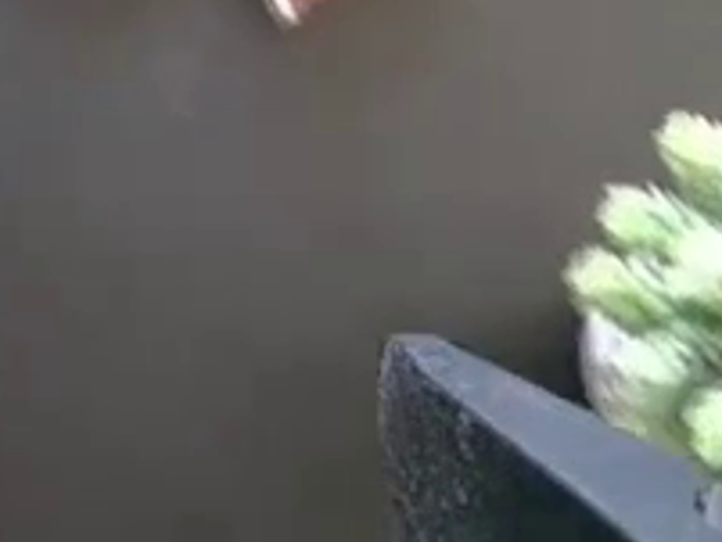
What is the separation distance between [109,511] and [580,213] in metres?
0.190

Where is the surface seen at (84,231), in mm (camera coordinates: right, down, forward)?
(-89, -12, 371)

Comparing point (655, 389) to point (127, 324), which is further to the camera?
point (127, 324)

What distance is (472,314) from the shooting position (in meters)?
0.406

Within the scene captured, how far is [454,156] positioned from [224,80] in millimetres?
83

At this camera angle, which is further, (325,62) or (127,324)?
(325,62)

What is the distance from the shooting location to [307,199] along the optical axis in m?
0.397

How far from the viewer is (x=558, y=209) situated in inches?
16.70

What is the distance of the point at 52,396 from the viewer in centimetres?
35.7

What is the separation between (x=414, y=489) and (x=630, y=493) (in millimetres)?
27

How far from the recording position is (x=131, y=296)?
0.371 m

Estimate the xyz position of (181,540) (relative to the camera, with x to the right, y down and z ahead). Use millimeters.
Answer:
(-56, 83, 361)

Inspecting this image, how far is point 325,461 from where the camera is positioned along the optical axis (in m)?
0.380

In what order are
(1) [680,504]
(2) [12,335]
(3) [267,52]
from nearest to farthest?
(1) [680,504]
(2) [12,335]
(3) [267,52]

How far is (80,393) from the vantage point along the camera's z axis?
14.17 inches

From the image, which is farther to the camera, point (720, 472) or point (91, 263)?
point (91, 263)

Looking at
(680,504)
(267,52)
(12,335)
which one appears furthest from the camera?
(267,52)

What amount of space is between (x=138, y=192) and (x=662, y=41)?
202mm

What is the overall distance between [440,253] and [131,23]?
0.130 m

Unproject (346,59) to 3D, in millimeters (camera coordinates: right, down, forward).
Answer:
(-6, -74, 412)

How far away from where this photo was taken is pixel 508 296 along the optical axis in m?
0.411

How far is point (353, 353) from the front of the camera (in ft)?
1.281

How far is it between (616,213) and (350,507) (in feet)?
0.395
